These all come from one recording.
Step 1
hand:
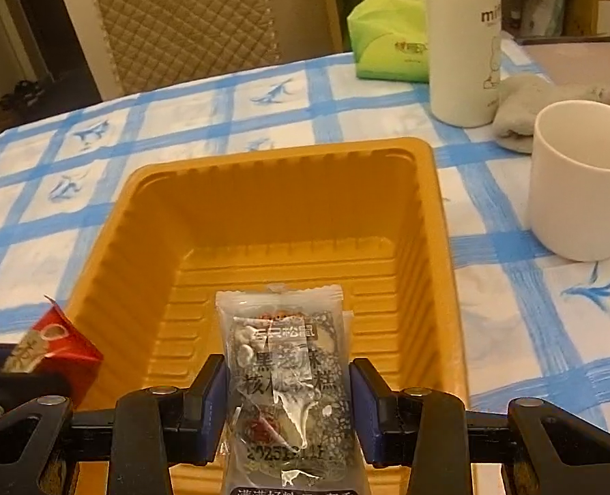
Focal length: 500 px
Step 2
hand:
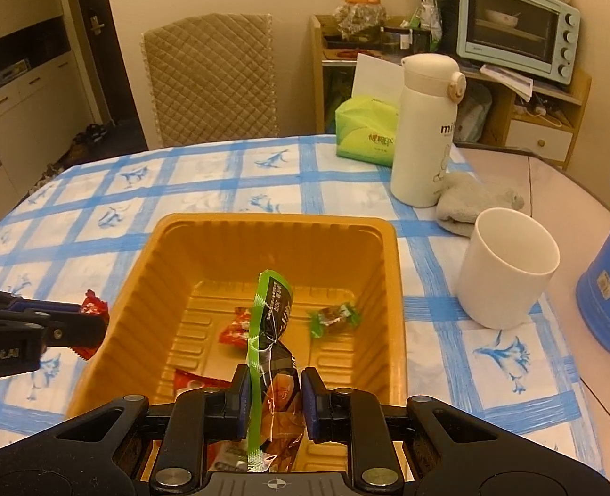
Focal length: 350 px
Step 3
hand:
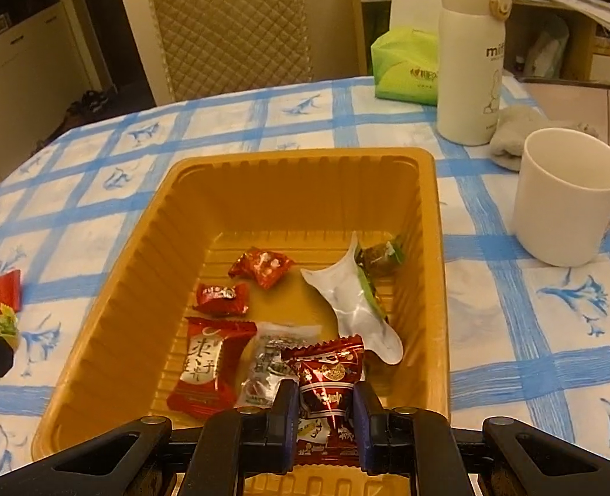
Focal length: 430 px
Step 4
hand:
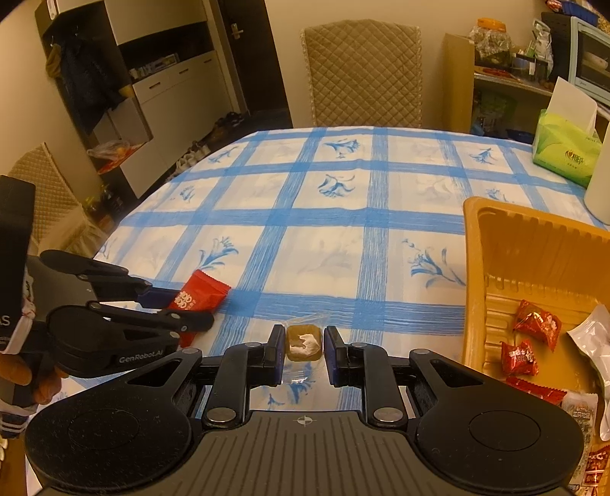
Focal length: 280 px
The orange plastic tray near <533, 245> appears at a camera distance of 7 in.
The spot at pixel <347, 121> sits 39 in from the camera.
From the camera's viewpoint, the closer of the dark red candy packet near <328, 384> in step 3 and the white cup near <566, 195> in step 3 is the dark red candy packet.
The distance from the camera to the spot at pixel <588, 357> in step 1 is 10 in.
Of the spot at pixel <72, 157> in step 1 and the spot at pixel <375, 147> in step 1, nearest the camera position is the spot at pixel <375, 147> in step 1.
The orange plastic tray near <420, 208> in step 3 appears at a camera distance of 11 in.
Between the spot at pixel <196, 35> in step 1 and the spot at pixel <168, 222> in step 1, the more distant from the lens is the spot at pixel <196, 35> in step 1.
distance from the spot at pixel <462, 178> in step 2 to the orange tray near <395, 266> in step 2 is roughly 9 in
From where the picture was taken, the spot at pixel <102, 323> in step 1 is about 11 in away.
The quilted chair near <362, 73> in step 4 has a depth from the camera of 34 in.
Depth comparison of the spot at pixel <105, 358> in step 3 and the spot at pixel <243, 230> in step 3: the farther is the spot at pixel <243, 230> in step 3.
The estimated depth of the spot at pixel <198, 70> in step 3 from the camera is 46 in.
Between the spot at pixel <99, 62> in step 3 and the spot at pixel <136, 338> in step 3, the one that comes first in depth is the spot at pixel <136, 338> in step 3.
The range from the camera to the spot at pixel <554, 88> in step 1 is 17 in.
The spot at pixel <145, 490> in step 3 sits 3 in from the camera.
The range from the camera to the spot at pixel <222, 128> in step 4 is 99 in.
